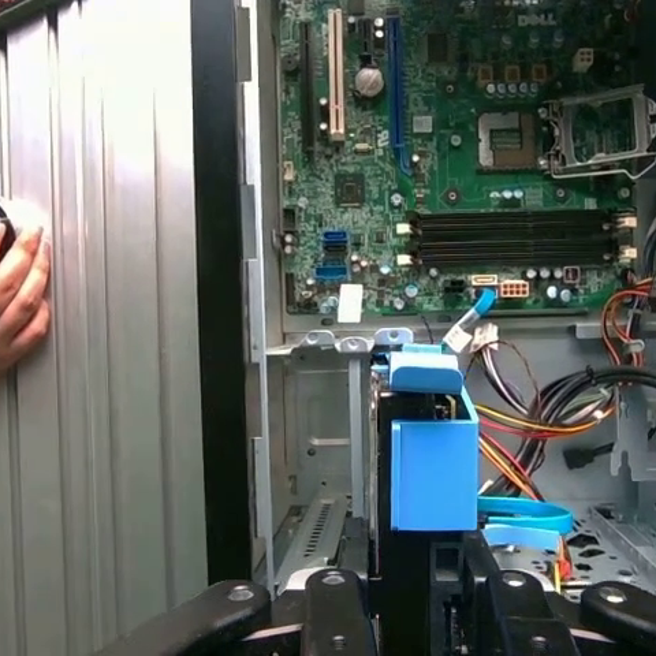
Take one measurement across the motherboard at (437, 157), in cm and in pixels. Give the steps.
Actual span ≈ 24.5 cm
Edges: (282, 157), (649, 157)
Span in pixels = 649 - 282 = 367 px
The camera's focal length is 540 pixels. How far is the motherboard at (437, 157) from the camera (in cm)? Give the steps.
Distance = focal length · actual span / span in pixels = 540 · 24.5 / 367 = 36.0 cm
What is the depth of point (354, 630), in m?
0.089
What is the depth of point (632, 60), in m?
0.363
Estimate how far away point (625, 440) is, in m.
0.332
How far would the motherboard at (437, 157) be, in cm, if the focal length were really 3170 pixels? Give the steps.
Distance = focal length · actual span / span in pixels = 3170 · 24.5 / 367 = 211.6 cm
